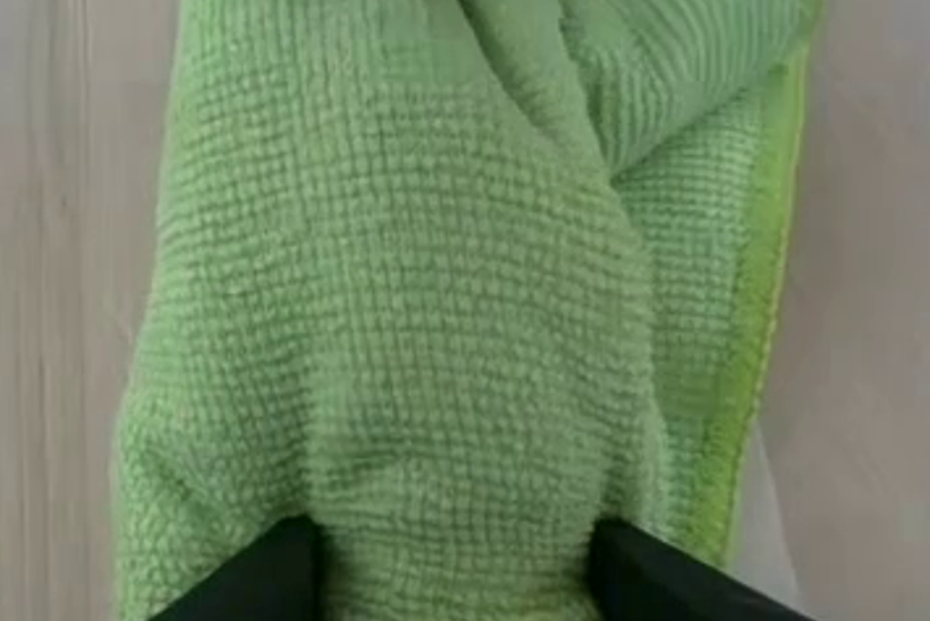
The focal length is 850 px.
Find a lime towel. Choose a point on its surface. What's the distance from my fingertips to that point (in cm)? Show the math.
Where the fingertips would meet: at (472, 575), depth ≈ 10.9 cm
Lime towel: at (417, 404), depth ≈ 9.7 cm
Ahead = object depth − fingertip depth = 9.7 − 10.9 = -1.2 cm
Right of the fingertips ≈ -0.7 cm
Down from the fingertips ≈ -2.2 cm
Total distance = √(ahead² + right² + down²) = √((-1.2)² + (-0.7)² + (-2.2)²) = 2.6 cm
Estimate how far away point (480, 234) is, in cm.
10.0
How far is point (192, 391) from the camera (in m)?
0.103
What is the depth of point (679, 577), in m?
0.087
